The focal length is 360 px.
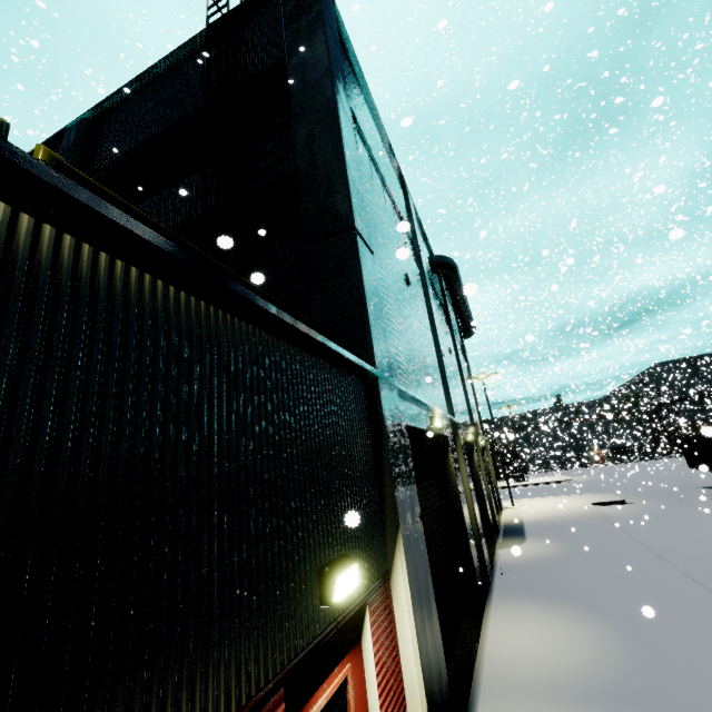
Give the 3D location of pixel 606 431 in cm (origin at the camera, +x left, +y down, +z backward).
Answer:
(-4519, 1353, -6412)

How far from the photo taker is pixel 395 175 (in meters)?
14.4

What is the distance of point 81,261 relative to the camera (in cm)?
174

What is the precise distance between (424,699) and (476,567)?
733 cm

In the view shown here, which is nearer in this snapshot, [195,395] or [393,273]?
[195,395]

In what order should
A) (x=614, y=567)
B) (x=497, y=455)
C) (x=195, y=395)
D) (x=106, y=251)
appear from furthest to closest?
(x=497, y=455)
(x=614, y=567)
(x=195, y=395)
(x=106, y=251)

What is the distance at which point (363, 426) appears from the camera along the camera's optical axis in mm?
4664

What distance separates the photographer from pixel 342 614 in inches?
124

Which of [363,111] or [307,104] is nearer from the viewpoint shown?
[307,104]

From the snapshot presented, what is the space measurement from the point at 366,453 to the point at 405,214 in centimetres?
1223

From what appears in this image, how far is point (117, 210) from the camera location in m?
1.68

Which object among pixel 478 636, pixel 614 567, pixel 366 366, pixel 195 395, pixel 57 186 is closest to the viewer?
pixel 57 186

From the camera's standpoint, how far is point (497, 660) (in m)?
6.65

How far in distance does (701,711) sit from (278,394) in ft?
23.6

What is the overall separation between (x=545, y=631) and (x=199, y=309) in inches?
370

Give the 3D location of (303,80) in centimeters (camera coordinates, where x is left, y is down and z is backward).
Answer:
(107, -558, -721)

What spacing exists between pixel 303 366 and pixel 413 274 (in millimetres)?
9676

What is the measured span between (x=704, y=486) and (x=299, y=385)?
34.6 metres

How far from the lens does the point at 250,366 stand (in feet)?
9.09

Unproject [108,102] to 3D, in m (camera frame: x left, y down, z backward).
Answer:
(7.33, -7.49, -10.54)

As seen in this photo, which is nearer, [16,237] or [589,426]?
[16,237]

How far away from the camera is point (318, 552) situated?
3033 mm

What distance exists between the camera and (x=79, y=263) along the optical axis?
1725 mm
